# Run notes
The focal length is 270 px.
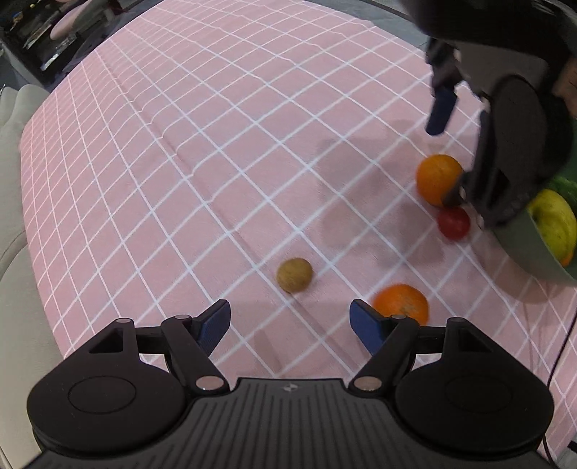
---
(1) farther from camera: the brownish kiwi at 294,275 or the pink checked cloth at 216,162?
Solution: the pink checked cloth
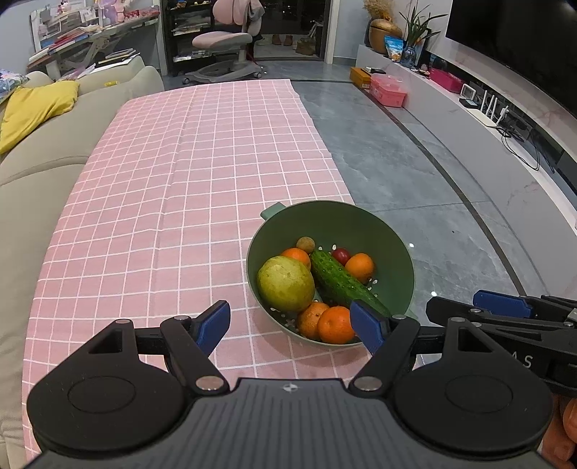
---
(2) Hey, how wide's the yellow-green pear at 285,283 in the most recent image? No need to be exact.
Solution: 62mm
